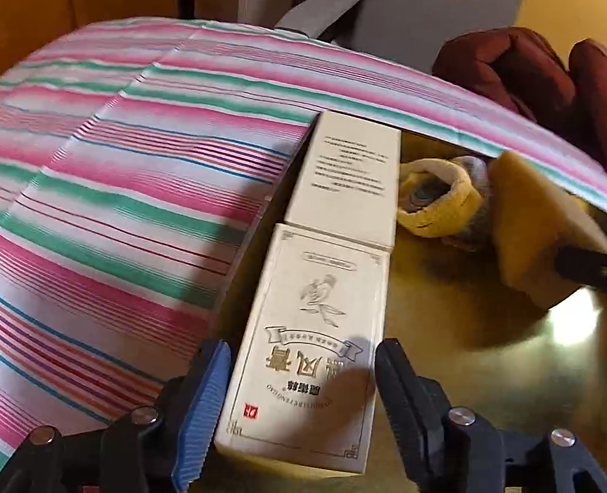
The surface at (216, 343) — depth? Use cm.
10.3 cm

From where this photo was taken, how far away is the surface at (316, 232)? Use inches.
5.6 in

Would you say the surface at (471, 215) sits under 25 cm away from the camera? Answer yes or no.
yes

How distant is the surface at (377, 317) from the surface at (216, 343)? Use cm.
5.6 cm

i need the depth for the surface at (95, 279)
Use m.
0.174 m

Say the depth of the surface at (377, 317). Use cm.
12.3 cm

